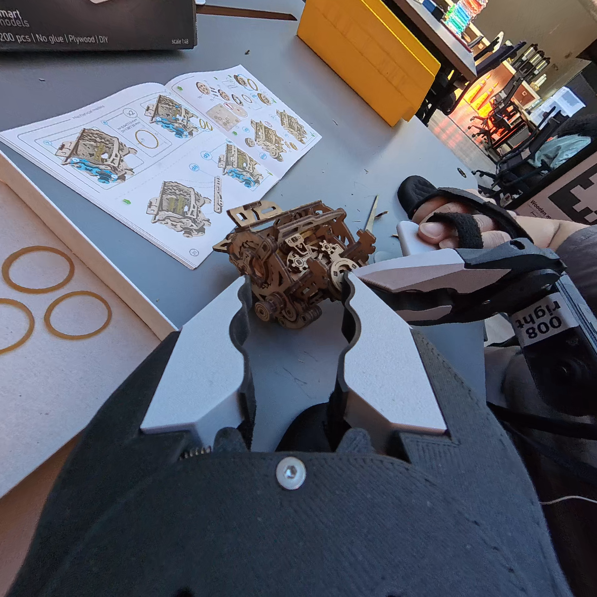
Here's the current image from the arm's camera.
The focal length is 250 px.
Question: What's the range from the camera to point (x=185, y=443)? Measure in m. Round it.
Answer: About 0.06 metres.

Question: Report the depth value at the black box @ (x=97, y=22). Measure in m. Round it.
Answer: I'd say 0.20 metres.

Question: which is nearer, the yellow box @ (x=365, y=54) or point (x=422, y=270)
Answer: point (x=422, y=270)

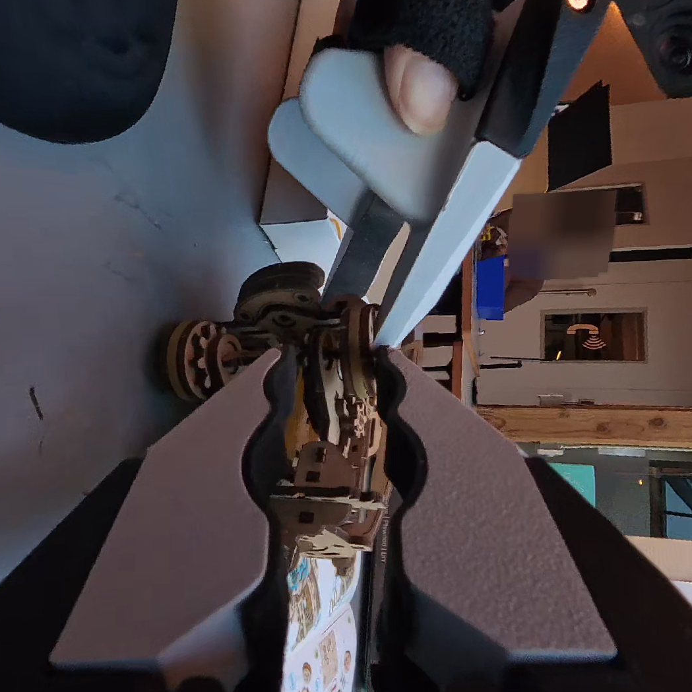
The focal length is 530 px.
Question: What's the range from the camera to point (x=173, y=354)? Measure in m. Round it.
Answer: About 0.16 metres.

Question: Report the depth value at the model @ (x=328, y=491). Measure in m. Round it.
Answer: I'd say 0.15 metres.

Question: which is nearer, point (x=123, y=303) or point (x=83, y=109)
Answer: point (x=83, y=109)

